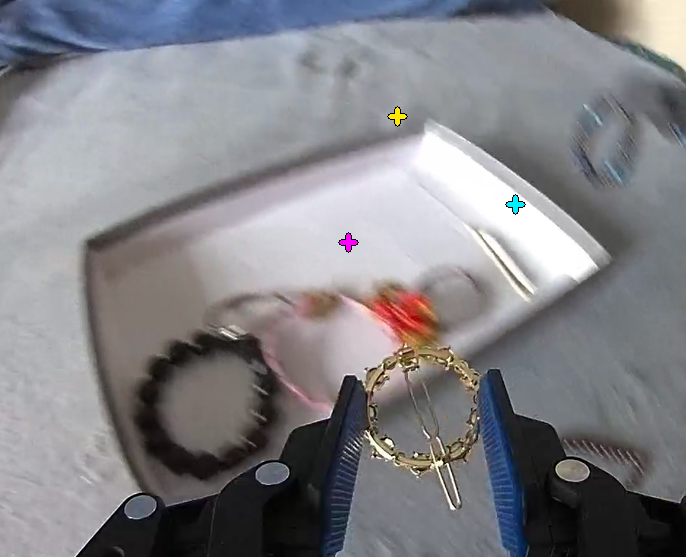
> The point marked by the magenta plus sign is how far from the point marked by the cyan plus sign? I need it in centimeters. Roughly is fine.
12
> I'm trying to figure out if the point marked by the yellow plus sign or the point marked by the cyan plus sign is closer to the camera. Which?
point marked by the cyan plus sign
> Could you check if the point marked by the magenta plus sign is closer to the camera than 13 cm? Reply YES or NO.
NO
